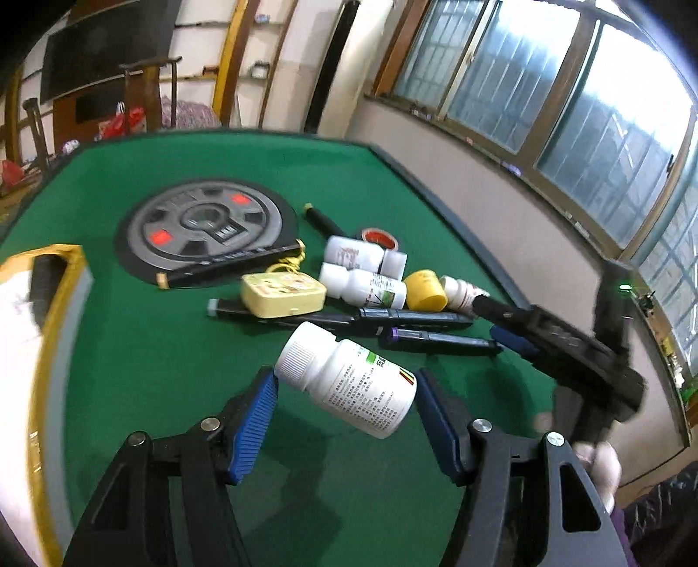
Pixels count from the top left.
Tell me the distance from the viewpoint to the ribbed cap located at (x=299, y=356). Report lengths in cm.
Approximately 9.5 centimeters.
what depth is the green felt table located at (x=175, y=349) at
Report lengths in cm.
Approximately 17.5 centimeters.
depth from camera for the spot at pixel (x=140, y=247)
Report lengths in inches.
Approximately 8.9 inches.
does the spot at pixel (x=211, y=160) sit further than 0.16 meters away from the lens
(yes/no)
Yes.
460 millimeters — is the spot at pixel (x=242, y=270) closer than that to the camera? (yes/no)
Yes.
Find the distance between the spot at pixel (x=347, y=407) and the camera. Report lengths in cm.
Approximately 9.0 centimeters.
